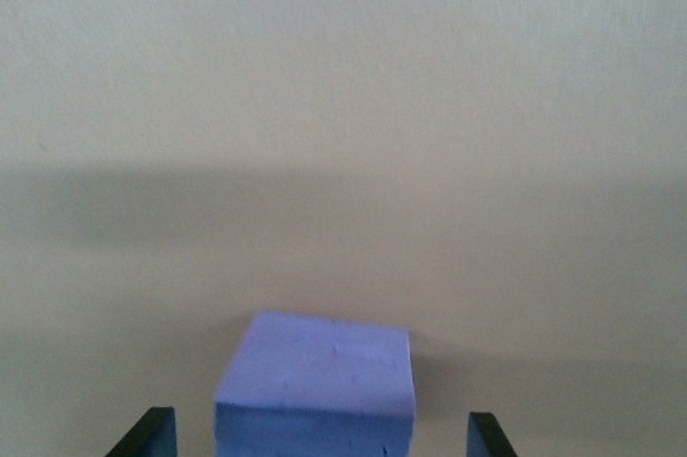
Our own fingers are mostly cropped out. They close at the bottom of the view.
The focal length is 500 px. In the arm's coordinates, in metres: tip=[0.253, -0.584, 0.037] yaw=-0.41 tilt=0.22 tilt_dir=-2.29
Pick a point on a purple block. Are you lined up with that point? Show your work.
Purple block: pixel (317, 393)
Spot straight below the gripper: (322, 436)
Error right in the image ≈ 0.000 m
Error up in the image ≈ 0.021 m
Image right, in the arm's axes = (cos(yaw), sin(yaw)) = (cos(-0.41), sin(-0.41)) = (0.917, -0.399)
Image up, in the arm's axes = (-sin(yaw), cos(yaw)) = (0.399, 0.917)
Move = error right × image right + error up × image up = 0.000 × (0.917, -0.399) + 0.021 × (0.399, 0.917) = (0.008, 0.019) m
Target = tip + move = (0.253, -0.584) + (0.008, 0.019) = (0.261, -0.565) m
Distance to move = √(0.008² + 0.019²) = 0.021 m
Lined up (within 0.02 m)? 0.021 ≥ 0.02, so no
